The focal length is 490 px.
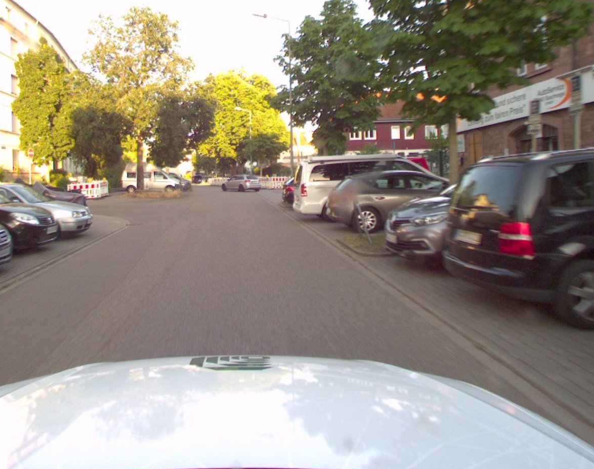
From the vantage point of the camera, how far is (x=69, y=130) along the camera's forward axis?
2977 centimetres

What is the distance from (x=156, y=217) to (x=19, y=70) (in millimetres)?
21900

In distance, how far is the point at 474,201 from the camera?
18.0 feet

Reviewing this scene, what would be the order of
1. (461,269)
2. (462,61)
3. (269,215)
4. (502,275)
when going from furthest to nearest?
(269,215) → (462,61) → (461,269) → (502,275)

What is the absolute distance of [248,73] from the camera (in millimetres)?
72140

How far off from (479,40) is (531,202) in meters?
5.36

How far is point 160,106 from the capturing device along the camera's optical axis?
29866 mm

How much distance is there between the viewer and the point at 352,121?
69.0ft

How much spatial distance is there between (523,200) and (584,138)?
12.5m

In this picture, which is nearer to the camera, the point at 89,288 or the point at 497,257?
the point at 497,257

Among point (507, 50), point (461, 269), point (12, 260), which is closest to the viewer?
point (461, 269)

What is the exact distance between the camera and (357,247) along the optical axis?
972 centimetres

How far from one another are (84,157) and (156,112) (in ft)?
64.8

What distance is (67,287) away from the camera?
21.9ft

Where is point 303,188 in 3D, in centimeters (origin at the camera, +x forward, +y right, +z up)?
(1455, 9, 134)

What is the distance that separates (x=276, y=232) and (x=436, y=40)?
19.2 ft

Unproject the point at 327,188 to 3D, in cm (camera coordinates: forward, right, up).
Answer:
(1470, 79, 136)

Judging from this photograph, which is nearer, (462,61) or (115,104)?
(462,61)

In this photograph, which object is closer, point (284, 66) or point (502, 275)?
point (502, 275)

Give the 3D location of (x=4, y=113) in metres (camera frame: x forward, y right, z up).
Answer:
(34.15, -22.59, 9.03)

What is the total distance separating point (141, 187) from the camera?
33.8 meters

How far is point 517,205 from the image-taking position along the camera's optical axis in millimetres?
5017

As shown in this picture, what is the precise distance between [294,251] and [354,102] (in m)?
13.5
